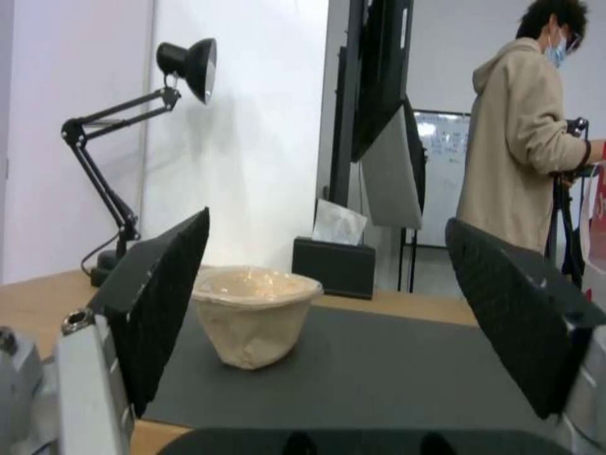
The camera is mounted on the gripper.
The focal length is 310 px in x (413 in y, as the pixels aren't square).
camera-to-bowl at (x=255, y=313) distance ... 31.3 cm
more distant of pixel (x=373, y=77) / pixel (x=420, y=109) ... Pixel (x=420, y=109)
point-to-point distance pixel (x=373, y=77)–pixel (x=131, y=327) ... 99.8 cm
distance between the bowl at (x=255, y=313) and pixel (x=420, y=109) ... 295.3 cm
